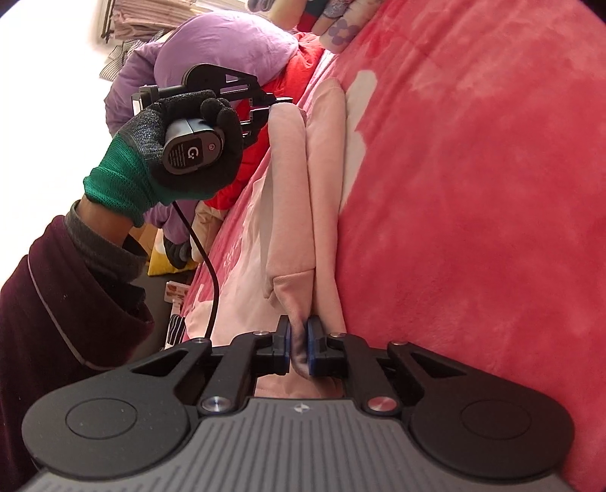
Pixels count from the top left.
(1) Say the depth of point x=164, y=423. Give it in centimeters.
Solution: Roughly 4.6 cm
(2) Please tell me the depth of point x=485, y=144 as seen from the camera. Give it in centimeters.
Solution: Roughly 8.6 cm
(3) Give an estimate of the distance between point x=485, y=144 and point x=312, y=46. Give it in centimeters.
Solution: Roughly 87.2 cm
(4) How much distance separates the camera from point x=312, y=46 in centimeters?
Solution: Roughly 70.7 cm
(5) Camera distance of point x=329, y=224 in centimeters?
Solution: Roughly 16.8 cm
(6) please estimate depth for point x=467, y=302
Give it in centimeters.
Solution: Roughly 7.5 cm
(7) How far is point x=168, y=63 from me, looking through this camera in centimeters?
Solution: Roughly 57.3 cm
